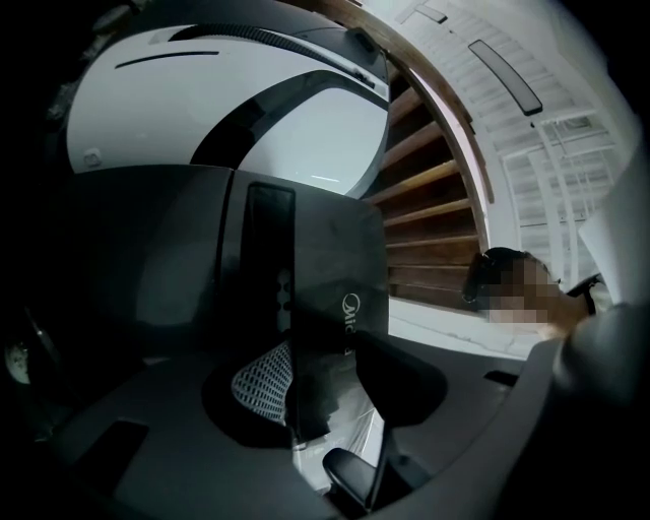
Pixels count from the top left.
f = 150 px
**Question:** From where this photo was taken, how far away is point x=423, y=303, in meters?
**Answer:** 1.725 m or so.

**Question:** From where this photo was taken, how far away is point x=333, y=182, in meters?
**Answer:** 0.397 m or so.

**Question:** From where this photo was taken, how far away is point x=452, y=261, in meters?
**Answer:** 1.226 m or so.

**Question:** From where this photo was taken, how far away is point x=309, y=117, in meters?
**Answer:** 0.266 m or so.

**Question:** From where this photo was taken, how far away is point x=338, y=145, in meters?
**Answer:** 0.325 m or so.

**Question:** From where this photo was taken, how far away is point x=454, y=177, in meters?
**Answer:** 0.924 m or so.

